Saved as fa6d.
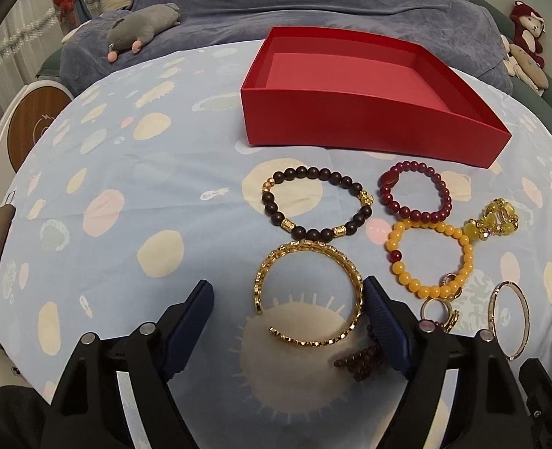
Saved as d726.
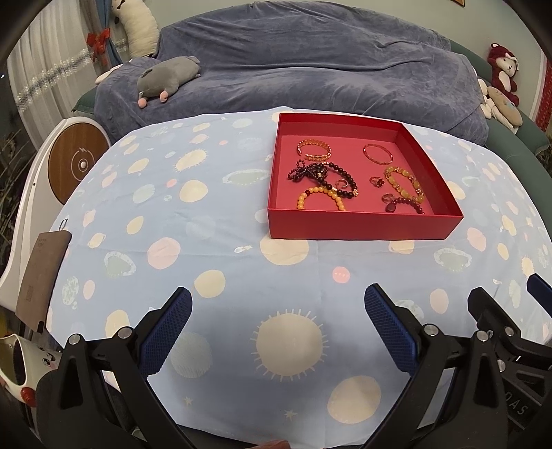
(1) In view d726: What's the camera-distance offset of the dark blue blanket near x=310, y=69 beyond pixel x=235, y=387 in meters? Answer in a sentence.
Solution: Relative to the camera, the dark blue blanket near x=310, y=69 is deeper than pixel x=235, y=387 by 0.74 meters.
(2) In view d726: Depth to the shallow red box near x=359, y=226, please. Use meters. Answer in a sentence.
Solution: As far as I can tell, the shallow red box near x=359, y=226 is 0.21 meters from the camera.
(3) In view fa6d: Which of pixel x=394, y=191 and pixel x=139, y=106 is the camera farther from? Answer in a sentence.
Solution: Ranking pixel x=394, y=191 and pixel x=139, y=106 by depth, the farther comes out as pixel x=139, y=106.
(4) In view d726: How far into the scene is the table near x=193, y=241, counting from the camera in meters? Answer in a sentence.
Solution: The camera sees the table near x=193, y=241 at a depth of 0.24 meters.
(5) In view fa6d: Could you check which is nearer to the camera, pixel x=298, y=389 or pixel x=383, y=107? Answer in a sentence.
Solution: In the comparison between pixel x=298, y=389 and pixel x=383, y=107, the closer to the camera is pixel x=298, y=389.
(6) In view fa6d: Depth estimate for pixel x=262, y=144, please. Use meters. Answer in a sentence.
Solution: Along the camera's viewing axis, pixel x=262, y=144 is 0.17 meters out.
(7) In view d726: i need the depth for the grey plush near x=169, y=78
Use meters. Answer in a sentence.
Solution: The grey plush near x=169, y=78 is at a depth of 0.77 meters.
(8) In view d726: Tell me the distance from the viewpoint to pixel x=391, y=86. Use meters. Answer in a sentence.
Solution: Along the camera's viewing axis, pixel x=391, y=86 is 0.79 meters out.
